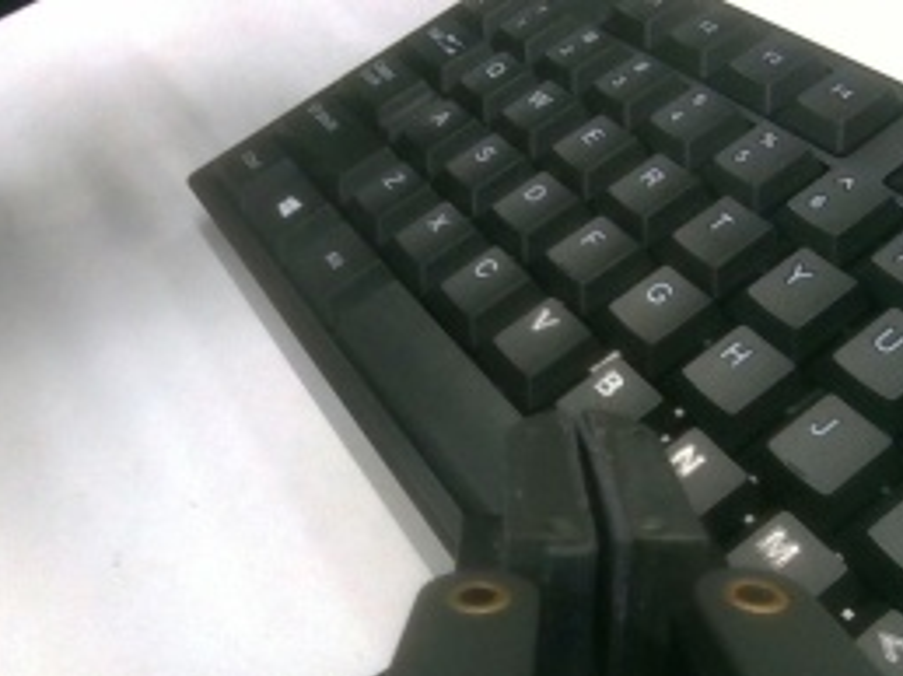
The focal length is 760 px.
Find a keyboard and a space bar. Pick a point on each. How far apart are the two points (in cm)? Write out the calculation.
Keyboard: pixel (614, 208), depth ≈ 15.1 cm
Space bar: pixel (453, 411), depth ≈ 13.4 cm
Gap in the image plane ≈ 5.1 cm
Depth gap = 15.1 - 13.4 = 1.7 cm
Distance = √(gap in the image plane² + depth gap²) = √(5.1² + 1.7²) = 5.4 cm
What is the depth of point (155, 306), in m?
0.19
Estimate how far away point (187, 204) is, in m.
0.21
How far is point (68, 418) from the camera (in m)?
0.18
